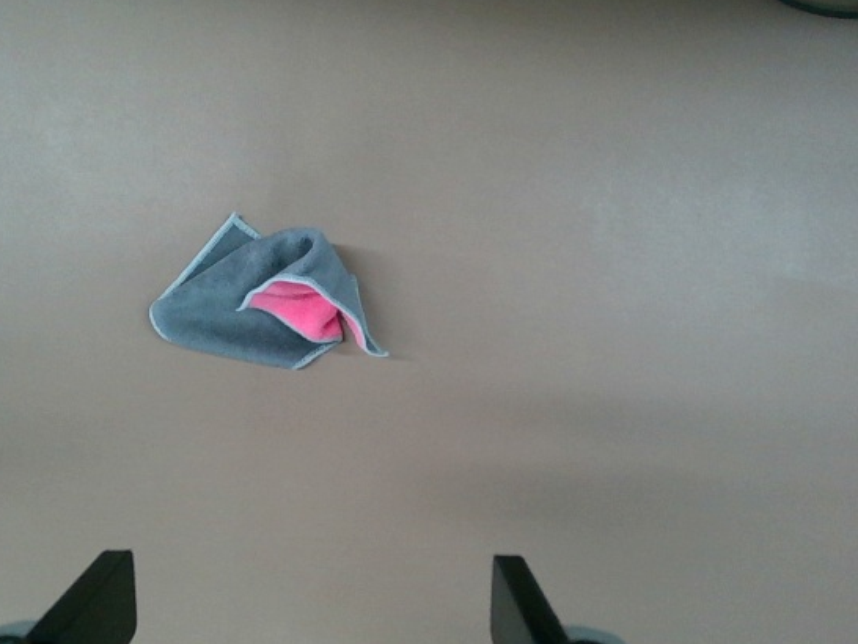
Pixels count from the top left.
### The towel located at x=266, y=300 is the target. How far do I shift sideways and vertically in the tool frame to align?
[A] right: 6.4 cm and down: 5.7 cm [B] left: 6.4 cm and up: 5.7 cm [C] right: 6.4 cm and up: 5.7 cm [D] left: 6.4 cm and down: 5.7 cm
B

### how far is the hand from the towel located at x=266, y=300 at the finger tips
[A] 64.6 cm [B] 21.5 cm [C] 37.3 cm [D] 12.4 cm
C

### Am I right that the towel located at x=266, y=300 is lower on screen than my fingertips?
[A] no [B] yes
A

